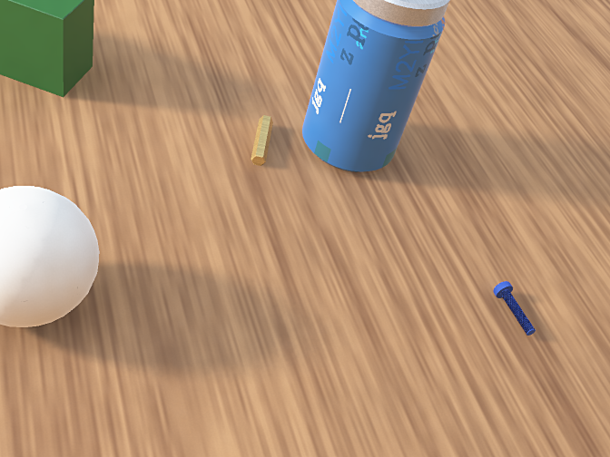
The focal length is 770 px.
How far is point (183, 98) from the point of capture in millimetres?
534

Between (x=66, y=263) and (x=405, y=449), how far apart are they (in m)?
0.184

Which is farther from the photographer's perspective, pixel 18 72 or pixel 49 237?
pixel 18 72

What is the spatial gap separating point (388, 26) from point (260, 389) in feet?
0.699

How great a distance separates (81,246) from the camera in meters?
0.358

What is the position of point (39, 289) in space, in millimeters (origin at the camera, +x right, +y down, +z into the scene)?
(-117, 27, 345)

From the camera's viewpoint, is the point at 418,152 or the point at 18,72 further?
the point at 418,152

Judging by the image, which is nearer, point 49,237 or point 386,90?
point 49,237

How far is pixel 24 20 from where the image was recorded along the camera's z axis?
47.5 cm

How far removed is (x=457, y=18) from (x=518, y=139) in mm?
168

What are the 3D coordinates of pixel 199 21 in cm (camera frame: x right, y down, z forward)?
(-8.2, -16.1, 60.4)

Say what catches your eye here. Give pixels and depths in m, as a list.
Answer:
- ball [23,257]: 0.340 m
- bolt [514,306]: 0.454 m

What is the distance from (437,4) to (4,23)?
263mm

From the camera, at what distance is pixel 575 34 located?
0.732 m

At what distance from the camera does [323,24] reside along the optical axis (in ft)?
2.105

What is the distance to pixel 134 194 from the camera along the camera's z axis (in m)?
0.461

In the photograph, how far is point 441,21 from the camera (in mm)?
457

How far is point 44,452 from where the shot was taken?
34.2 cm
